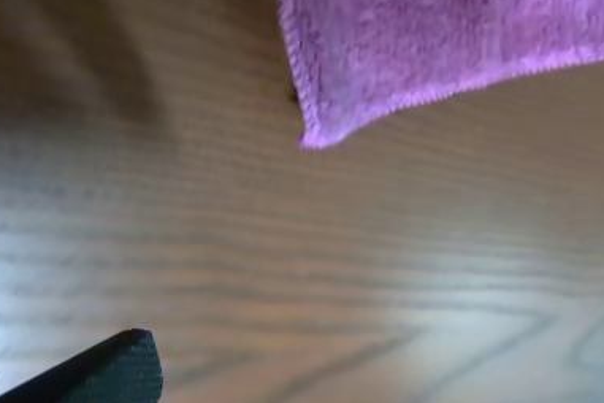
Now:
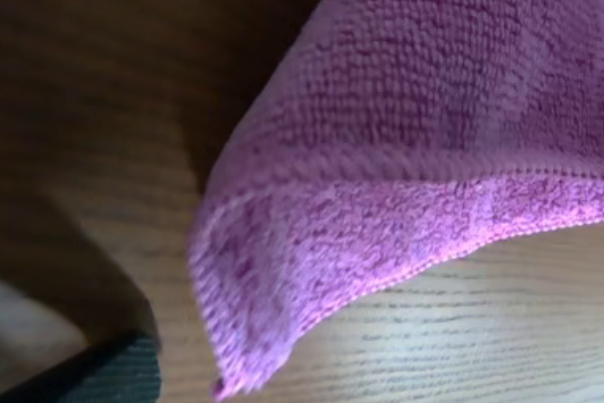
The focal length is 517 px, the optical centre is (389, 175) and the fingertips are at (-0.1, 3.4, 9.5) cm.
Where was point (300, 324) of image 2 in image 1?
[354, 118]
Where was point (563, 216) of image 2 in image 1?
[563, 57]
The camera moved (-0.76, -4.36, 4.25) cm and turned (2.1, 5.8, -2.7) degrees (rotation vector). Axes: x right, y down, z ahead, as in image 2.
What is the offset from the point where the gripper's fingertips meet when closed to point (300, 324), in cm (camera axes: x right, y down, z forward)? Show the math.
Same point in image 1: (354, 118)
Lens distortion: small
Without the rotation = (354, 118) rotated by (-2.1, -5.8, 2.7) degrees = (303, 134)
Parallax in y = 134 - 324 = -190 px
Pixels from centre = 134 - 175 = -41 px
Depth = (focal length × move down - pixels from centre × move ahead) / parallax = (517 × (-4.36) - (-41) × 4.25) / (-190) = (-2254.12 - (-174.25)) / (-190) = -2079.87 / (-190) = 10.9 cm
Right of the camera = (x - centre x) × depth / focal length = (300 - 389) × 10.9 / 517 = -1.9 cm
Down from the camera = (y - centre y) × depth / focal length = (324 - 175) × 10.9 / 517 = 3.1 cm
Offset = (right, down, depth) - fingertips = (-1.9, 3.1, 10.9) - (-0.1, 3.4, 9.5) = (-1.8, -0.3, 1.4) cm
Is that point where the fingertips would close? maybe
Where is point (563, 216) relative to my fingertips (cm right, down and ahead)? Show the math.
Same point in image 1: (563, 57)
Lens distortion: small
Without the rotation = (563, 57) rotated by (-2.1, -5.8, 2.7) degrees = (510, 87)
Parallax in y = 87 - 216 = -129 px
Pixels from centre = 87 - 175 = -88 px
Depth = (focal length × move down - pixels from centre × move ahead) / parallax = (517 × (-4.36) - (-88) × 4.25) / (-129) = (-2254.12 - (-374)) / (-129) = -1880.12 / (-129) = 14.6 cm
Right of the camera = (x - centre x) × depth / focal length = (563 - 389) × 14.6 / 517 = 4.9 cm
Down from the camera = (y - centre y) × depth / focal length = (216 - 175) × 14.6 / 517 = 1.2 cm
Offset = (right, down, depth) - fingertips = (4.9, 1.2, 14.6) - (-0.1, 3.4, 9.5) = (5.0, -2.2, 5.1) cm
Is that point where the fingertips would close? no
